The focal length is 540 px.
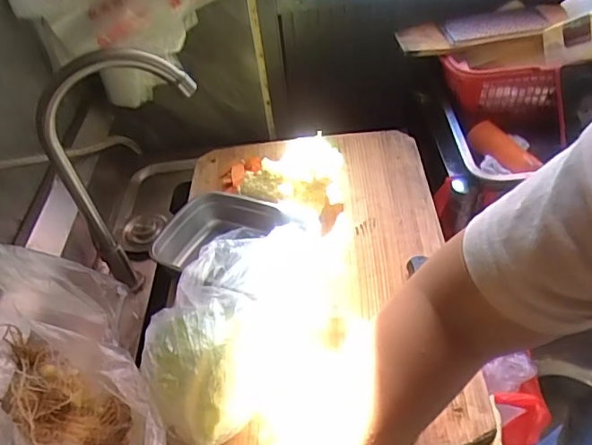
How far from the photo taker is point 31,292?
1.570 feet

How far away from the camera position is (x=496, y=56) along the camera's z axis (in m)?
0.84

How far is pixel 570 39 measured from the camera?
0.75 m

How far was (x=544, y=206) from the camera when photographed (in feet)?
0.91

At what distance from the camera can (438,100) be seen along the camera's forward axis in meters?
0.96

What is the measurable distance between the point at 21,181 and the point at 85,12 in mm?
234

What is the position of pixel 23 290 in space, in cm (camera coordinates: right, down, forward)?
(-23.9, 5.9, 47.5)

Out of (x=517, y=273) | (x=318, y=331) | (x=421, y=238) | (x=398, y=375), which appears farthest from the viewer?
(x=421, y=238)

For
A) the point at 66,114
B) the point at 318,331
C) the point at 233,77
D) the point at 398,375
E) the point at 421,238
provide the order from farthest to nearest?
the point at 233,77 → the point at 66,114 → the point at 421,238 → the point at 318,331 → the point at 398,375

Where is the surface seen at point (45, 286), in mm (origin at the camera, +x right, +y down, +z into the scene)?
(-226, 58, 488)

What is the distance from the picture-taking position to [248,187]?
67.6 cm

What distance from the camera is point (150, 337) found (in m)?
0.50

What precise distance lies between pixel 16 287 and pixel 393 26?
66.0cm

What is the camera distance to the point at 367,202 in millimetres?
714

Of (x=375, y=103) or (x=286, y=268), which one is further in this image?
(x=375, y=103)

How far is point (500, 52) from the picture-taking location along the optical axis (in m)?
0.84

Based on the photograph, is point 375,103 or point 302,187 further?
point 375,103

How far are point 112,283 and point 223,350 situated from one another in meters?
0.18

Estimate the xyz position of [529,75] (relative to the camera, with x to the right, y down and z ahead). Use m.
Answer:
(0.331, -0.208, 0.766)

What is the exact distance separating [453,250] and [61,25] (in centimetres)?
58.4

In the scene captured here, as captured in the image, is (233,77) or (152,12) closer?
(152,12)

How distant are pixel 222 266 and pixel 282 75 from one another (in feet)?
1.44

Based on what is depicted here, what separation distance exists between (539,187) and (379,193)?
1.429 ft
